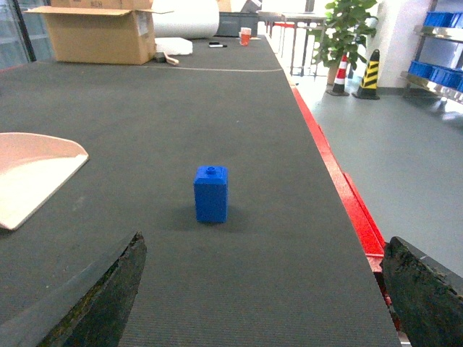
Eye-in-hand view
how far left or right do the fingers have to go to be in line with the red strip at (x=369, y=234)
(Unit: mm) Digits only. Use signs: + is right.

+185

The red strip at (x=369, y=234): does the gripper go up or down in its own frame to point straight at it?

down

